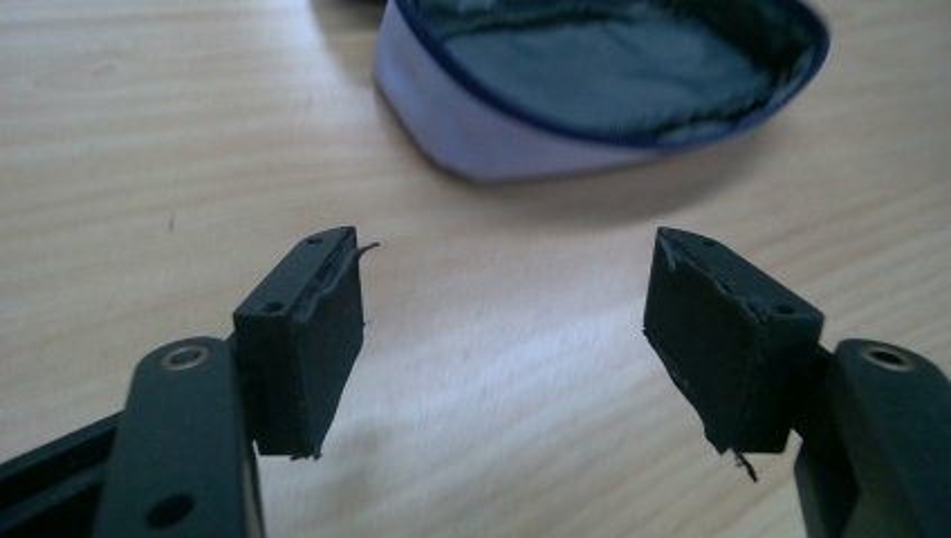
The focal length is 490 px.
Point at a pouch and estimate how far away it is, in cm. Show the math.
Pixel: (537, 88)
Edges: (382, 90), (799, 90)
Size in the image = 799 - 382 = 417 px
Real size ≈ 19.1 cm
Distance = focal length · real size / size in the image = 490 · 19.1 / 417 = 22.4 cm
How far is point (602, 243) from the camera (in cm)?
19.6
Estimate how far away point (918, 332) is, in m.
0.200
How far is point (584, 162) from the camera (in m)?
0.196
